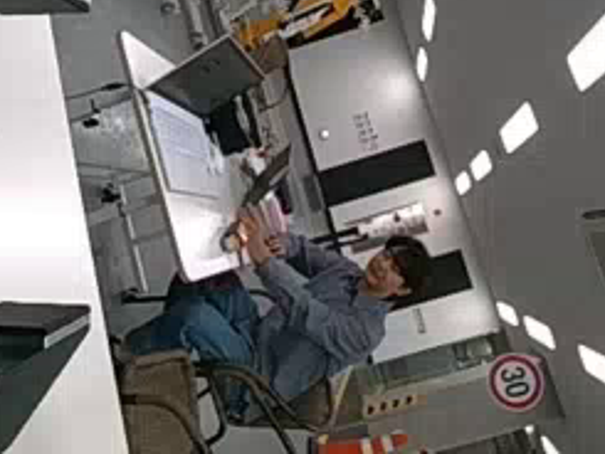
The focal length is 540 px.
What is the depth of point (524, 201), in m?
6.061
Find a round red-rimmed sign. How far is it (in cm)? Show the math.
Pixel: (517, 373)
Opposite edges: (517, 354), (517, 410)
Apparent size = 410 − 354 = 56 px
Actual size ≈ 45.5 cm
Depth = focal length × actual size ÷ apparent size = 540 × 45.5 ÷ 56 = 438.8 cm
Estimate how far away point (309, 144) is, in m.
10.547
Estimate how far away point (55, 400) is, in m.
0.483
